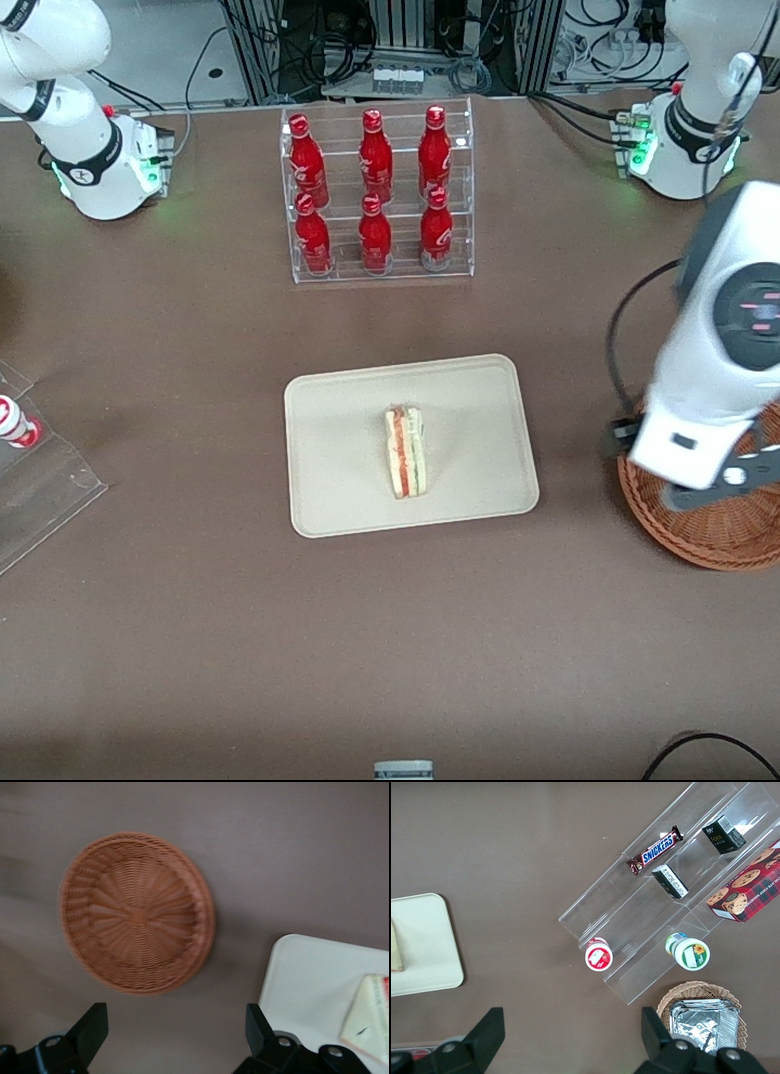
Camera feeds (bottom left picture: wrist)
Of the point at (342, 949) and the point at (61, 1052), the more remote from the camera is the point at (342, 949).
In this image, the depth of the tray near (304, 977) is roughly 44 cm.
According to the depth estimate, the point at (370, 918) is 40 cm from the camera.
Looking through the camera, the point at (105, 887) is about 46 cm away.
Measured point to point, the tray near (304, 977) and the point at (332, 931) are 10 cm apart.
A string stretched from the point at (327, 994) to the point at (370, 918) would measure 15 cm.
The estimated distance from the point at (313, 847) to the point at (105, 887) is 39 cm.
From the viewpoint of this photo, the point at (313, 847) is 40 cm away.
